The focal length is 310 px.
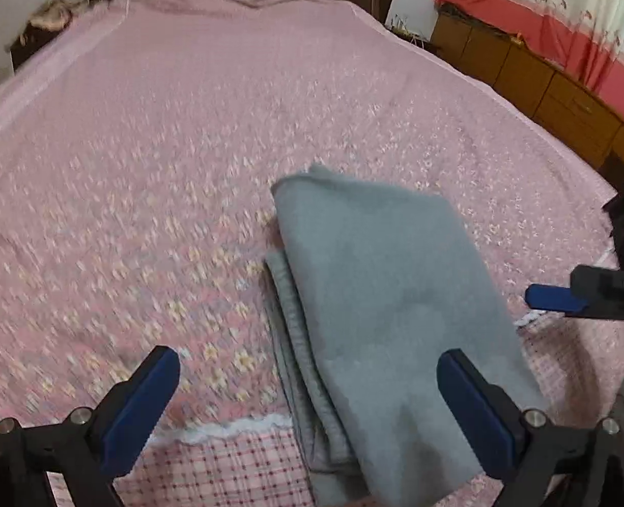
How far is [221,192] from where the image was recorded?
0.785ft

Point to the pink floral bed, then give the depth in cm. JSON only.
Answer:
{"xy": [126, 176], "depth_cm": 23.2}

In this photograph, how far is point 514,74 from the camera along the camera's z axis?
1.710 meters

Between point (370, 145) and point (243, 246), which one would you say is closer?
point (243, 246)

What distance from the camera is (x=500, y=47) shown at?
1733 millimetres

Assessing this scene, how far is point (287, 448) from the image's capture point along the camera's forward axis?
0.132 m

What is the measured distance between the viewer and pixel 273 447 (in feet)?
0.429

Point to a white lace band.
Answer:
(222, 429)

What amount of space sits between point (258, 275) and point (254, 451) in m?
0.106

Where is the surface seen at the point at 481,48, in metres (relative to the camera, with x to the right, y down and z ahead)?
(1.390, -1.682, 1.898)

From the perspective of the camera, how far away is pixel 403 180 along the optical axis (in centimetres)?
30.1

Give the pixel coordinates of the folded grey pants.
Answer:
(386, 314)

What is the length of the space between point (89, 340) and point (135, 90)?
37.8cm

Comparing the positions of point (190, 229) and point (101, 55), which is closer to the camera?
point (190, 229)

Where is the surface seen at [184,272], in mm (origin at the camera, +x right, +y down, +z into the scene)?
(-79, 11, 185)

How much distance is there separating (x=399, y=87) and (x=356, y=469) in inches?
24.33

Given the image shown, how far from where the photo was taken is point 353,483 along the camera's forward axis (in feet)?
0.405

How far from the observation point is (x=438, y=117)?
0.470 m

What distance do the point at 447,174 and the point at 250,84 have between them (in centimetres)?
30.3

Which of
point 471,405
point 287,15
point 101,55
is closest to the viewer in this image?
point 471,405
